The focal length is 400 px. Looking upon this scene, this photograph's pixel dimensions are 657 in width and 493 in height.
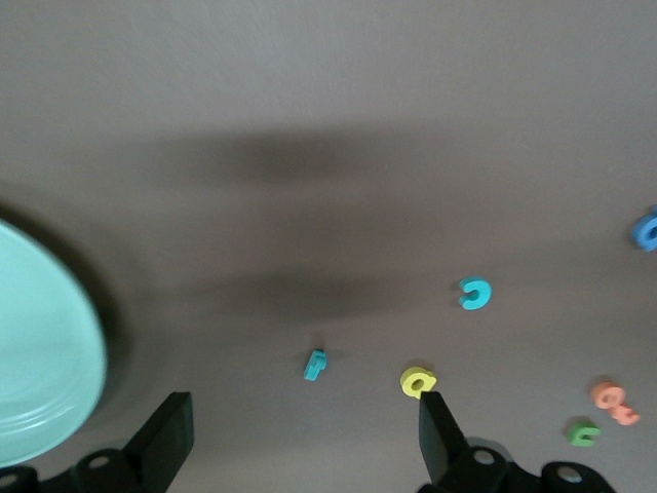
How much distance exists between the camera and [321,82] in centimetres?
23.0

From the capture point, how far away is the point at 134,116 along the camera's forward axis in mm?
224

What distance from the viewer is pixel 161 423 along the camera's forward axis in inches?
4.90

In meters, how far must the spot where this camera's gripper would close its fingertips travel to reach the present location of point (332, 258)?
0.12

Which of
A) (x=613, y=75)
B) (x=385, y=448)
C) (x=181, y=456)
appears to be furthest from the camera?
(x=385, y=448)

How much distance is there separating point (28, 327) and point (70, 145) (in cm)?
12.5

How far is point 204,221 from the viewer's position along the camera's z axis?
9.93 inches

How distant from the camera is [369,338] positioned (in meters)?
0.30

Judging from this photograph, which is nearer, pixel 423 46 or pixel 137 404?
pixel 423 46

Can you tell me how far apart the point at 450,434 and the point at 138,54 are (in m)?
0.23

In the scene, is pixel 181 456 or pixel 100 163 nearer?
pixel 181 456

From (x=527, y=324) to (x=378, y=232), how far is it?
0.15 meters

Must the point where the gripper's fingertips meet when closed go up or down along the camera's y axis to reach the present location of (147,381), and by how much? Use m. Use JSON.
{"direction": "down", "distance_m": 0.034}

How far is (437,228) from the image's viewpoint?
275 mm

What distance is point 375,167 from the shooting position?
25.3cm

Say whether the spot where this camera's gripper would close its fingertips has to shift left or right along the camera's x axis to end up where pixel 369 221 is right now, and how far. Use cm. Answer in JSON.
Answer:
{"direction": "right", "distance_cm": 3.5}

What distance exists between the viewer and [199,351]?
287 millimetres

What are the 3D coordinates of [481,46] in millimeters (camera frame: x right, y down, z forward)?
(89, -121, 234)

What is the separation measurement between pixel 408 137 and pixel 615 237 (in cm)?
18.3

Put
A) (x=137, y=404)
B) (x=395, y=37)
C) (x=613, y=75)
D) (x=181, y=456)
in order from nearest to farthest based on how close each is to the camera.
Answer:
(x=181, y=456)
(x=395, y=37)
(x=613, y=75)
(x=137, y=404)

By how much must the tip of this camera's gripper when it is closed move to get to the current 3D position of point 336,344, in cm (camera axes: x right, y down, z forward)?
(1.4, 0.8, 13.6)

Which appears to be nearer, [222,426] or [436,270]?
[436,270]

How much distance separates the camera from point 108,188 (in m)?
0.24

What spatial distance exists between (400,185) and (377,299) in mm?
85

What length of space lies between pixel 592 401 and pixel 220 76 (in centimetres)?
40.8

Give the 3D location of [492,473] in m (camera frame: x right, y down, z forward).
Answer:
(0.040, 0.056, 0.098)

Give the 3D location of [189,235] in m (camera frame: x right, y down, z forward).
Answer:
(-0.091, -0.010, 0.254)
